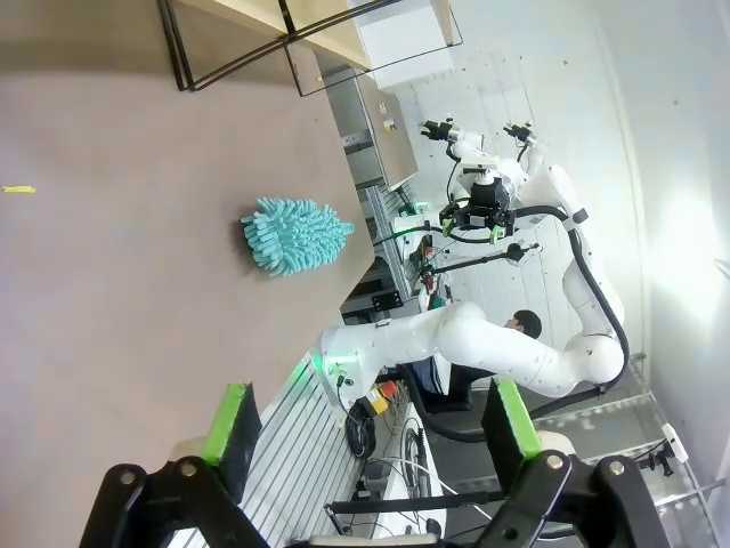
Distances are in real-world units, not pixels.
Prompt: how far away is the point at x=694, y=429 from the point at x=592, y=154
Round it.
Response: Just about 101 inches.

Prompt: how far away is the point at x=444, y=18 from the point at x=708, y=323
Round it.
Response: Just about 122 inches.

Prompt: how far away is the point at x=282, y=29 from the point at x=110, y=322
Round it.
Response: Just about 14 inches.

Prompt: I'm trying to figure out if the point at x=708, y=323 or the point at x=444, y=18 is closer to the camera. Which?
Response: Pretty sure it's the point at x=444, y=18.

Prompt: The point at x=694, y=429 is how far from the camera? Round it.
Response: It's 100 inches away.

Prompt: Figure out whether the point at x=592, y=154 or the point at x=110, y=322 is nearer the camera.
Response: The point at x=110, y=322 is closest.

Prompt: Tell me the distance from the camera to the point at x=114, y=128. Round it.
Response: Approximately 13 inches.

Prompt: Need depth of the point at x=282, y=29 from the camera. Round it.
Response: 15 inches.

